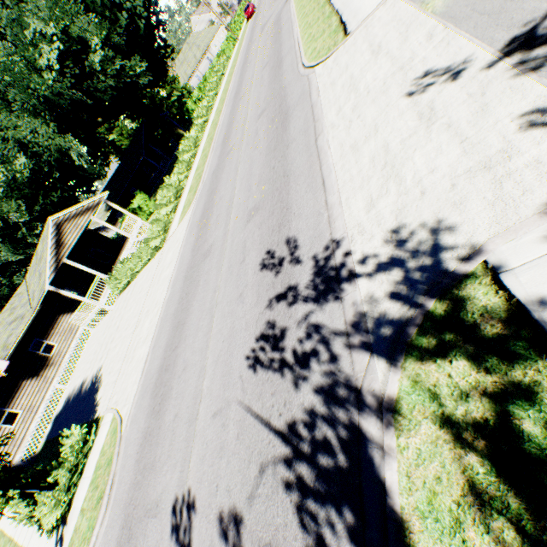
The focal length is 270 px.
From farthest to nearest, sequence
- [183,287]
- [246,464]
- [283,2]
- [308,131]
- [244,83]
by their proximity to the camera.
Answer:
[283,2]
[244,83]
[183,287]
[308,131]
[246,464]

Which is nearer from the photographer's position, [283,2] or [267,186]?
[267,186]

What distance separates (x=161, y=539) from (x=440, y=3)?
13.3 m

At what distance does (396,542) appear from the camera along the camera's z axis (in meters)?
2.72

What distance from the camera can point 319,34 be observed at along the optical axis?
41.0ft

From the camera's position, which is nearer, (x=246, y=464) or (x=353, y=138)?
(x=246, y=464)

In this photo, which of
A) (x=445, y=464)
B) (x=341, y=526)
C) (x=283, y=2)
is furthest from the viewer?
(x=283, y=2)

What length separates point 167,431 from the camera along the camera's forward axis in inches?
282

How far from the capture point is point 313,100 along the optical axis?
9734 millimetres

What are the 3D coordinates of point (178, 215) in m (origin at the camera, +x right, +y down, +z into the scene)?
(-6.45, -3.90, 18.50)

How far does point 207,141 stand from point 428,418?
994 inches

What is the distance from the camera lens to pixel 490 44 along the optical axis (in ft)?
15.7

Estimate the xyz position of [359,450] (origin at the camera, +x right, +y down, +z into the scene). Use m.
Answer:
(1.08, 2.23, 3.43)

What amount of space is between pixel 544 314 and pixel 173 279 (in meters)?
12.5

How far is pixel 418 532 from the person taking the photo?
263 centimetres

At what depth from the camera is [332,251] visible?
543 centimetres

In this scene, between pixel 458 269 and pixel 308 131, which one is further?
pixel 308 131

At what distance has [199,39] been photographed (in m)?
67.6

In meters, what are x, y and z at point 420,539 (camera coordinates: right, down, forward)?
(1.40, 2.53, 2.60)

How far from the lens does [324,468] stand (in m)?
3.66

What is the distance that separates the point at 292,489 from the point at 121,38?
110 ft

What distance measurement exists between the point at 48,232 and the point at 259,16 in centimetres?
4126

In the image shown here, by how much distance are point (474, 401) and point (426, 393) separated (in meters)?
0.46
